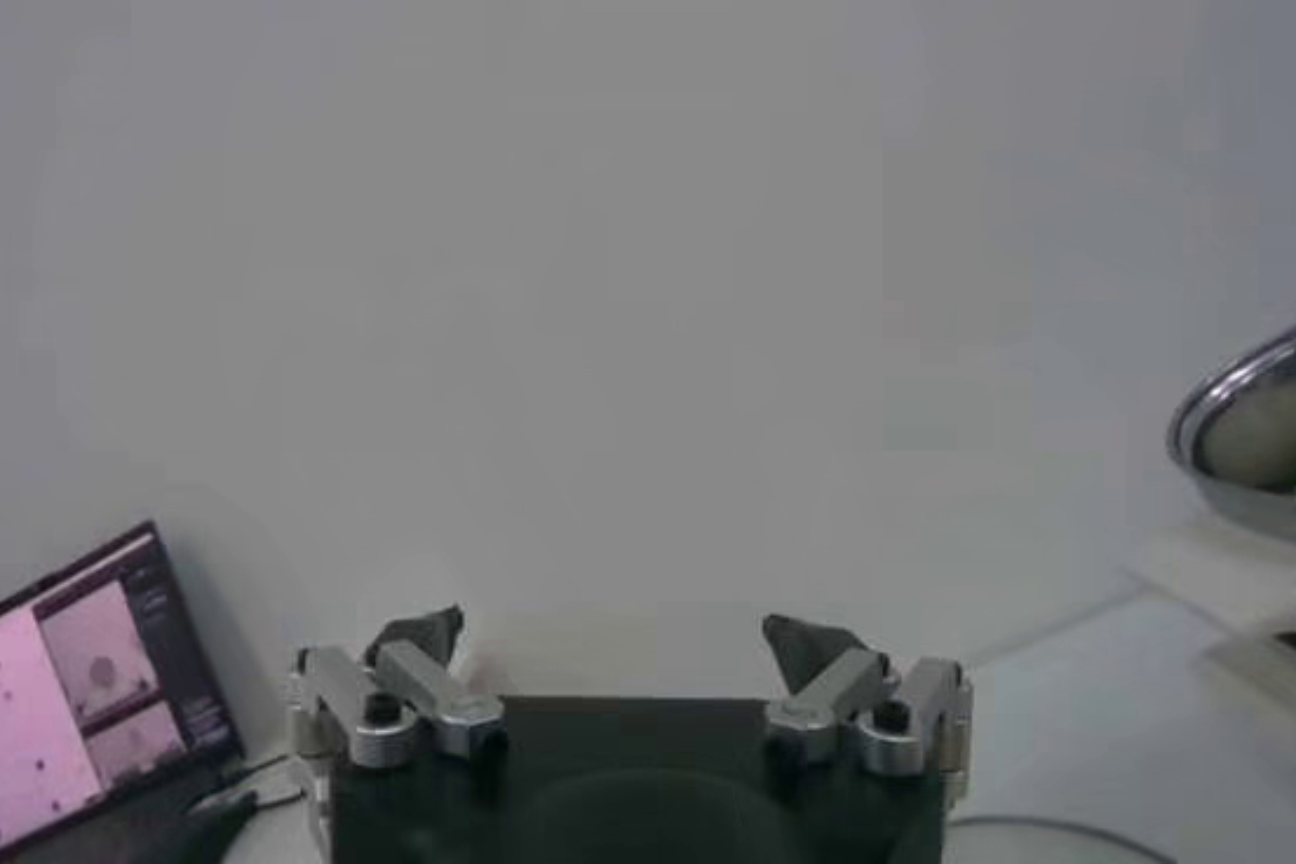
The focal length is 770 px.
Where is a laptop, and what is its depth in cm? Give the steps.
Location: (55, 693)
Edges: (18, 591), (116, 800)
Span in pixels = √((116 − 18)² + (800 − 591)²) = 231 px
Actual span ≈ 24.0 cm
Distance from the camera = focal length × actual span ÷ span in pixels = 770 × 24.0 ÷ 231 = 80.0 cm
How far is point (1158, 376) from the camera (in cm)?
61.3
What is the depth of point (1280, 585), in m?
0.276
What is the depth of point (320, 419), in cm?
74.6
